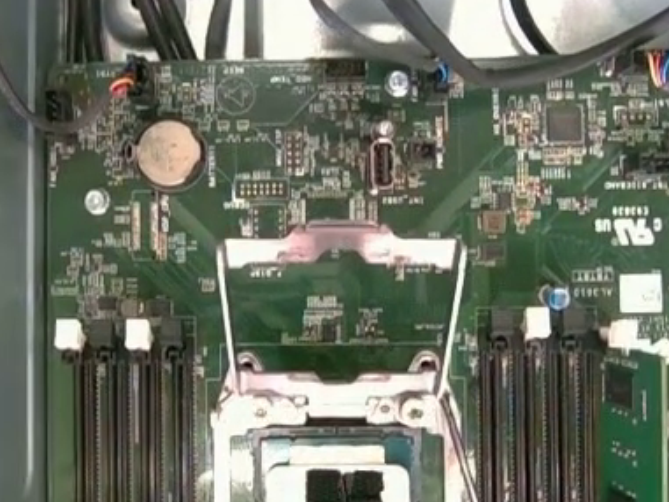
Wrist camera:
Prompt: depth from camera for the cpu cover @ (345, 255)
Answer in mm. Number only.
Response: 215

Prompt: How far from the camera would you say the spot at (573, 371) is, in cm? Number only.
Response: 21.4

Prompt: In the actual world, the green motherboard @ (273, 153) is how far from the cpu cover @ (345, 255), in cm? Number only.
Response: 3.9

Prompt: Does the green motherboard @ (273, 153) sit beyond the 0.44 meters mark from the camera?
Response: No

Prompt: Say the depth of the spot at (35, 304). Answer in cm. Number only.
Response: 21.0

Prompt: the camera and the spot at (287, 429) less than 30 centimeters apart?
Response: Yes

